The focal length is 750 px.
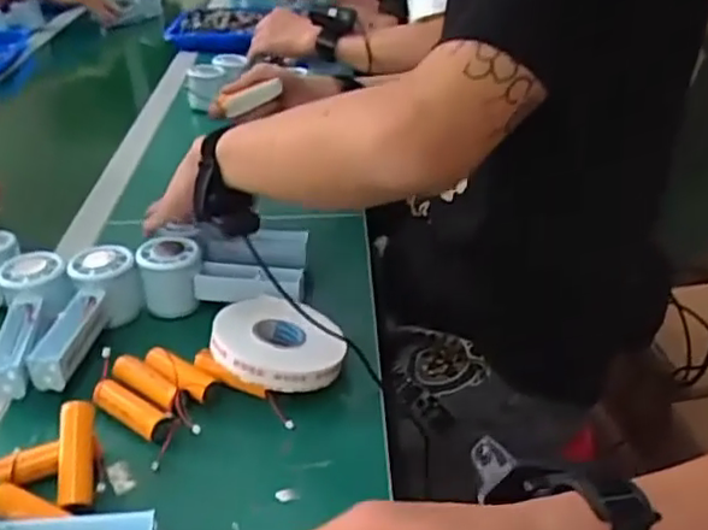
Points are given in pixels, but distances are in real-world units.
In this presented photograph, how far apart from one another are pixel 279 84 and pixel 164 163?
0.44 meters

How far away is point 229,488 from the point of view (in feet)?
1.67

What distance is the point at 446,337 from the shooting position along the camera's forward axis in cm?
75.2

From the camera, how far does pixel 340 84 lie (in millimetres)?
886

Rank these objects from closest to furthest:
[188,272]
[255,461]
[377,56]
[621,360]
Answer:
[255,461], [188,272], [621,360], [377,56]

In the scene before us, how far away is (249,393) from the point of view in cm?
58.8

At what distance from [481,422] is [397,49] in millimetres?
631

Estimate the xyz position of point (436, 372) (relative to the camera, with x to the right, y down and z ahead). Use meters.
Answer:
(0.083, 0.108, 0.747)

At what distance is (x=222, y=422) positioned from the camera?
0.57 meters

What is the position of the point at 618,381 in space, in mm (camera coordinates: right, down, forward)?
(315, 138, 889)

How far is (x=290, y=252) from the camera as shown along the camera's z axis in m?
0.72

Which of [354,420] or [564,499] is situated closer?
[564,499]

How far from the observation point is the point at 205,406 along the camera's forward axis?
1.899 ft

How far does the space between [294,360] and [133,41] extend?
156.6 centimetres

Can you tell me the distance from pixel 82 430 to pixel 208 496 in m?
0.10

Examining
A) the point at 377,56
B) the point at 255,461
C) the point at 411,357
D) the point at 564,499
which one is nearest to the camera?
the point at 564,499

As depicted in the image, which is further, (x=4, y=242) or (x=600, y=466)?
(x=600, y=466)

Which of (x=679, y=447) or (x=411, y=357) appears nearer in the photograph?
(x=411, y=357)

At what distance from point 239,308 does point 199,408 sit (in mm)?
90

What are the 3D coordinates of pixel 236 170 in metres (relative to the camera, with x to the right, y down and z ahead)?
(-0.092, -0.074, 0.583)

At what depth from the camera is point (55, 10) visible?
1723mm

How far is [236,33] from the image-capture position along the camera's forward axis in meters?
1.51

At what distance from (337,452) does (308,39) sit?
2.871 ft
